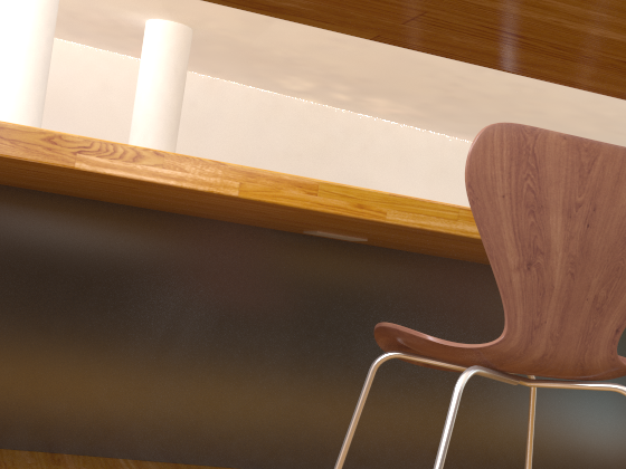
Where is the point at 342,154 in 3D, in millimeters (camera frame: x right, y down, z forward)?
(333, -897, 11296)

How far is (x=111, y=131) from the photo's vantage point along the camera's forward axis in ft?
34.3

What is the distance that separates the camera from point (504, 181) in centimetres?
132

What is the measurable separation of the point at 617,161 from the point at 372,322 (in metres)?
1.08

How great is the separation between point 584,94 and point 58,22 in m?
4.97

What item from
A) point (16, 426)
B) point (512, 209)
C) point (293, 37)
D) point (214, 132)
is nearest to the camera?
point (512, 209)

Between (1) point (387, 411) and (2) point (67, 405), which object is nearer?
(2) point (67, 405)

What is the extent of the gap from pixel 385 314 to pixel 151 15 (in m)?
6.97

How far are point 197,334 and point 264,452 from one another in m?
0.32

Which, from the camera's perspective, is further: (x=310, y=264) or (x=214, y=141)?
(x=214, y=141)

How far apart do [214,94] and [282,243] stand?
8.72 meters

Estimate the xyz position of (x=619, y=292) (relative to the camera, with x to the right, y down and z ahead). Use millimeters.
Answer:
(430, 81, 1395)

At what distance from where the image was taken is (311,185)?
1540mm

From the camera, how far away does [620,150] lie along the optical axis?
4.45ft

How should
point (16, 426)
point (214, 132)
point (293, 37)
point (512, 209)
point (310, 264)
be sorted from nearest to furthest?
point (512, 209) < point (16, 426) < point (310, 264) < point (293, 37) < point (214, 132)

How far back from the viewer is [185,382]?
2209 millimetres

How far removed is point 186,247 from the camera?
2211 millimetres

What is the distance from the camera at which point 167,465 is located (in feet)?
7.12

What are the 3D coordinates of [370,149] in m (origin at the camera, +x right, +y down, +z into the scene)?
(0.65, -0.97, 11.41)

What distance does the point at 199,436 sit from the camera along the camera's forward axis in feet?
7.28

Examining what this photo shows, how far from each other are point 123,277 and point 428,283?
28.9 inches

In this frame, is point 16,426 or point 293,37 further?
point 293,37

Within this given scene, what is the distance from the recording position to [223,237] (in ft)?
7.35
